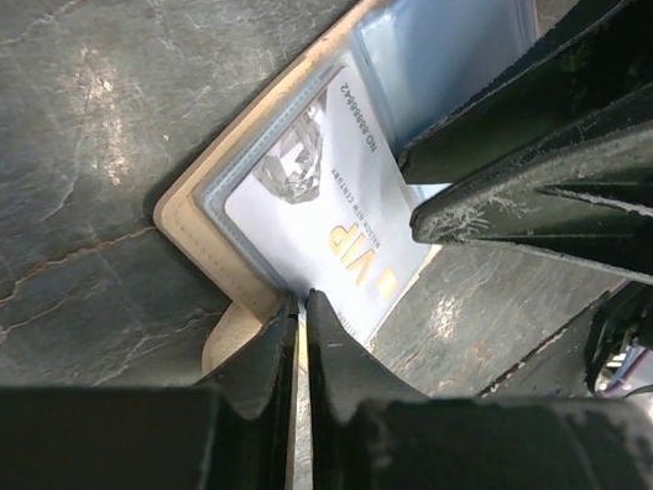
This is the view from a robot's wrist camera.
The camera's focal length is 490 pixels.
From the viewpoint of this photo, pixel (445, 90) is 170 mm away.
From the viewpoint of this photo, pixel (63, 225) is 103 mm away.
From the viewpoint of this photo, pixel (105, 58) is 97 mm away.
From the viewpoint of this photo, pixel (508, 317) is 284 mm away.
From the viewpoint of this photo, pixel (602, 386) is 441 mm away.
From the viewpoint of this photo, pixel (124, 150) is 106 mm away.
